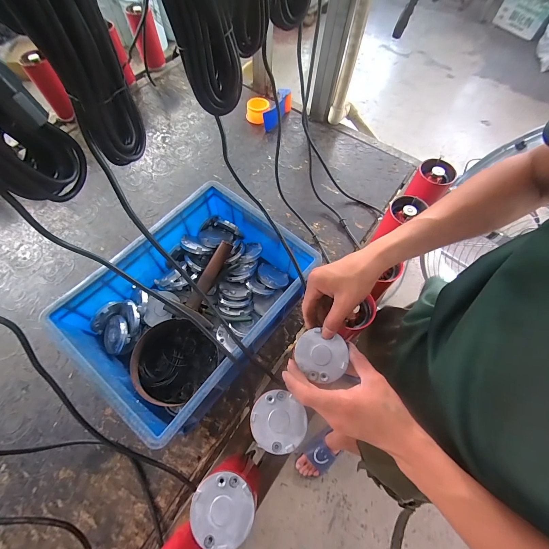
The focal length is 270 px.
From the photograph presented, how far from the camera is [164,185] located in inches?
30.38

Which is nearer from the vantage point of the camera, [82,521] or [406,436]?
[406,436]

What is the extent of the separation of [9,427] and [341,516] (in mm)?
1194

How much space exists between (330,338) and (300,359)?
53 mm

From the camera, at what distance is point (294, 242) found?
20.62 inches

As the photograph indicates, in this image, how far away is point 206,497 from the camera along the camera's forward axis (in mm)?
329

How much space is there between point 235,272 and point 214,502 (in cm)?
37.6

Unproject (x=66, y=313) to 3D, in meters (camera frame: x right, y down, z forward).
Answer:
(-0.358, 0.067, 0.469)

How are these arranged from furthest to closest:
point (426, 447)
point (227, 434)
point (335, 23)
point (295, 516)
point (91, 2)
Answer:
point (295, 516) > point (335, 23) > point (227, 434) > point (426, 447) > point (91, 2)

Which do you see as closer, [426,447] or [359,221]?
[426,447]

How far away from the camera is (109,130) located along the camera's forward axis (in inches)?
11.38

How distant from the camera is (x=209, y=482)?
337 millimetres

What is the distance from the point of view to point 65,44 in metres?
0.22

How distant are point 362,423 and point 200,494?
21.5 cm

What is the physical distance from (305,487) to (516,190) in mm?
1303

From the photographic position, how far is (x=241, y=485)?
33.7cm

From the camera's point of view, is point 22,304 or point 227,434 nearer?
point 227,434

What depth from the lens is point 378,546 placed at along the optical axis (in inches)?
41.85

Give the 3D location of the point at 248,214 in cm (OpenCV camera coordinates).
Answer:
(-5.5, -12.4, 56.6)

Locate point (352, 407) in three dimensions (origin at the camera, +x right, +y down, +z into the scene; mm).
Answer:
(89, 152, 310)

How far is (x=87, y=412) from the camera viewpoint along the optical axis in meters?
0.52

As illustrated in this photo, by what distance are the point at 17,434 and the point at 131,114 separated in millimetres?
600

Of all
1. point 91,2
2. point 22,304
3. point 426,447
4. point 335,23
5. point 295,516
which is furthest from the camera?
point 295,516
